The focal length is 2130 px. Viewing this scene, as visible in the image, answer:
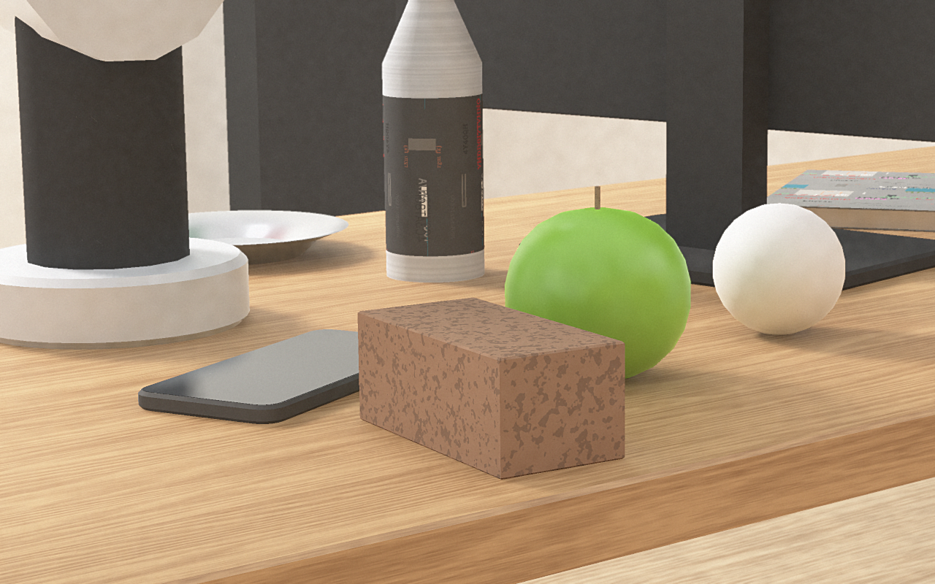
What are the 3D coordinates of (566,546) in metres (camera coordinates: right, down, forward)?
(0.036, 0.093, 0.779)

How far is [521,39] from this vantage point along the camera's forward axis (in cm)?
136.0

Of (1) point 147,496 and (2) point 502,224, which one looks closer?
(1) point 147,496

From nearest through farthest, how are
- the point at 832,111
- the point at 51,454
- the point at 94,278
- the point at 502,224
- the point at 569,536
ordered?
the point at 569,536, the point at 51,454, the point at 94,278, the point at 832,111, the point at 502,224

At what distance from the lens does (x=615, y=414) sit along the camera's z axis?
81.6cm

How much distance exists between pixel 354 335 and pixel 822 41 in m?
0.352

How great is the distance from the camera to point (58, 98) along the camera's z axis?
104.7 cm

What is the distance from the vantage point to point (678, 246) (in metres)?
1.261

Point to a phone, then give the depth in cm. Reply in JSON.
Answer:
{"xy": [264, 381], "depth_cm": 92.7}

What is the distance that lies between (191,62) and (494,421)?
3.033 metres

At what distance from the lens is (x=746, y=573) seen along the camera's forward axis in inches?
115.96

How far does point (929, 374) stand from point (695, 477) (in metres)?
0.192

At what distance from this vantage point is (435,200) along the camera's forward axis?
1201mm

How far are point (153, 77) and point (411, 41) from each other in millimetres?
188

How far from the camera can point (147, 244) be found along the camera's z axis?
106.5 cm

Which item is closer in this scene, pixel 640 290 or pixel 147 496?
pixel 147 496

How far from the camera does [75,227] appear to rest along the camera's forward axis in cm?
105.6

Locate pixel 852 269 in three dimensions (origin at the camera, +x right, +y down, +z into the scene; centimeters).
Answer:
(21.2, -1.3, 117.6)
